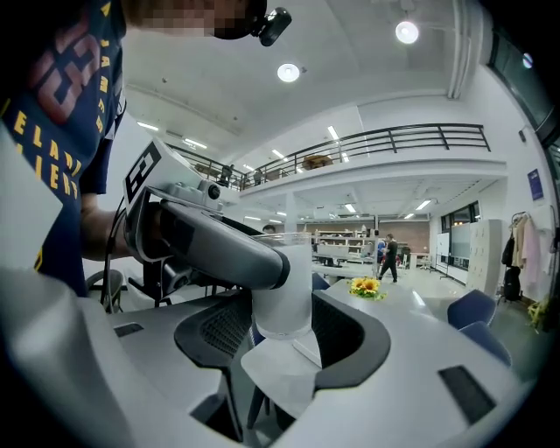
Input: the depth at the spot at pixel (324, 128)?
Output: Relative to the camera, the spot at pixel (324, 128) sits at a depth of 14.7 ft.
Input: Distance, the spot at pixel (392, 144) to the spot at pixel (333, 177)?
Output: Measured point to point, the spot at pixel (392, 144) and the spot at pixel (333, 177) are 5.3 ft apart.
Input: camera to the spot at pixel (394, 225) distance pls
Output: The depth at the spot at pixel (394, 225) is 18.9 ft.
